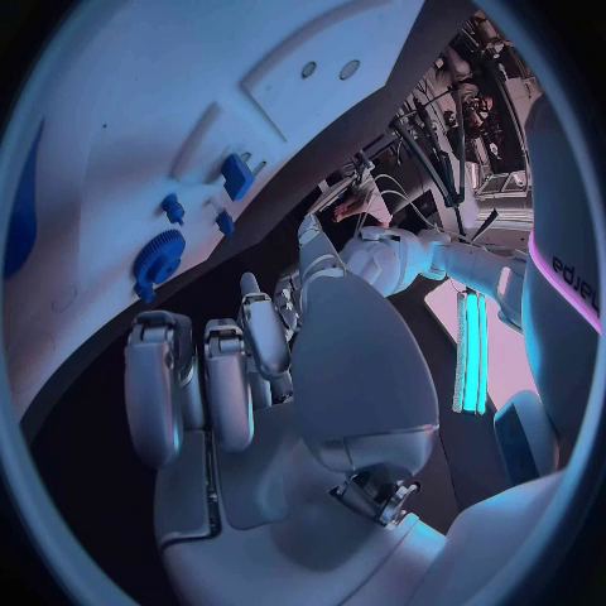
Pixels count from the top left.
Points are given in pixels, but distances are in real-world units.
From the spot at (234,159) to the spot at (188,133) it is 1.7 inches.
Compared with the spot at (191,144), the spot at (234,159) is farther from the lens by 1.3 inches.
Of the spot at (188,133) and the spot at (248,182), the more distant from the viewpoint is the spot at (248,182).
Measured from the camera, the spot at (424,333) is 66.5 inches away.
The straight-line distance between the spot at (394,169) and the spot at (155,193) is 61.9 inches.
